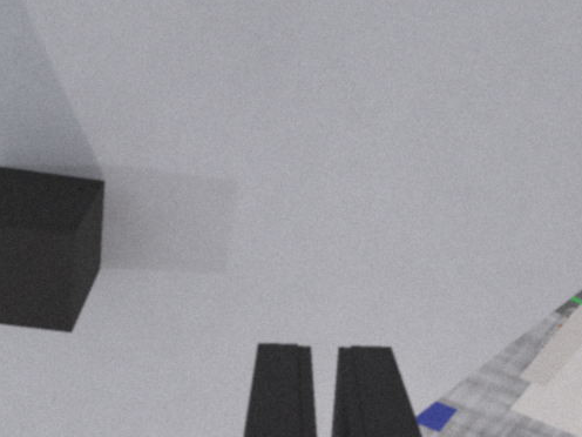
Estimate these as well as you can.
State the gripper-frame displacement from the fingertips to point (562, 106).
Right by 9.7 cm, up by 1.8 cm, forward by 12.5 cm.

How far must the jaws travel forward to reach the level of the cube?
8.0 cm.

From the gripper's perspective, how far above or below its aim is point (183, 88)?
Up by 2.5 cm.

